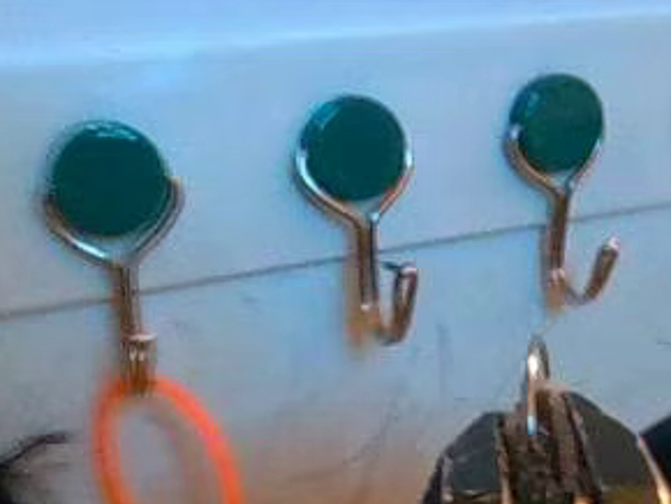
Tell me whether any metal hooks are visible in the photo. Yes, metal hooks are visible.
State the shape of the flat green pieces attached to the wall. The green pieces are round.
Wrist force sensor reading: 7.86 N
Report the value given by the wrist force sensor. The wrist force sensor reads 7.86 N.
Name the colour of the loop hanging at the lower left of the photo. The loop is orange.
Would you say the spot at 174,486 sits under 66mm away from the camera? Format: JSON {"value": false}
